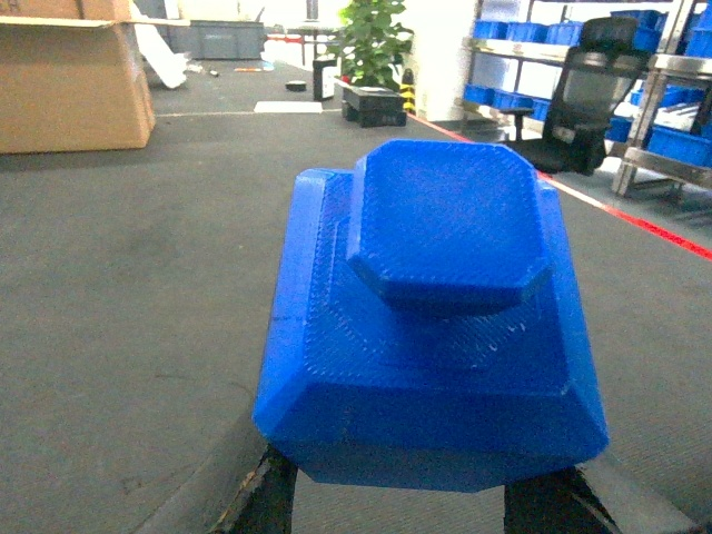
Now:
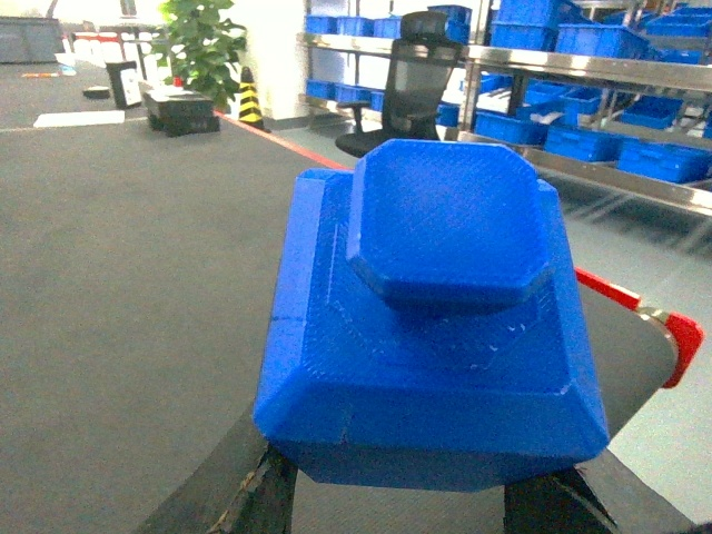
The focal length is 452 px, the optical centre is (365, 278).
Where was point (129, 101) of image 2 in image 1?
[325, 95]
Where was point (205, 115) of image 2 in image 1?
[395, 110]
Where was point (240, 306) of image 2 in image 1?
hidden
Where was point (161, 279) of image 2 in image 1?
hidden
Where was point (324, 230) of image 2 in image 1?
moved
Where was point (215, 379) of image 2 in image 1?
hidden
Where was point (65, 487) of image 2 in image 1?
hidden
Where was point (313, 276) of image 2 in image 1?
moved
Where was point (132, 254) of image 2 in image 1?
hidden
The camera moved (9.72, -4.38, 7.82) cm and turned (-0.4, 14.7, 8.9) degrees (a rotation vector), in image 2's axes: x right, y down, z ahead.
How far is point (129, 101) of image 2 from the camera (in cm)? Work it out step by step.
Same point in image 1: (325, 95)
Lens distortion: small
With the camera's turn undone = (325, 95) rotated by (0.4, -14.7, -8.9) degrees = (172, 97)
Disparity in x = 172 - 129 = 43 px
Pixels from centre = 172 - 365 = -193 px
Depth = (focal length · move right - pixels from centre · move ahead) / disparity = (452 · 9.72 - (-193) · 7.82) / 43 = (4393.44 - (-1509.26)) / 43 = 5902.7 / 43 = 137.3 cm
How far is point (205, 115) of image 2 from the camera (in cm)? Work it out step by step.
Same point in image 1: (395, 110)
Lens distortion: small
With the camera's turn undone = (395, 110) rotated by (0.4, -14.7, -8.9) degrees = (251, 109)
Disparity in x = 251 - 205 = 46 px
Pixels from centre = 251 - 365 = -114 px
Depth = (focal length · move right - pixels from centre · move ahead) / disparity = (452 · 9.72 - (-114) · 7.82) / 46 = (4393.44 - (-891.48)) / 46 = 5284.92 / 46 = 114.9 cm
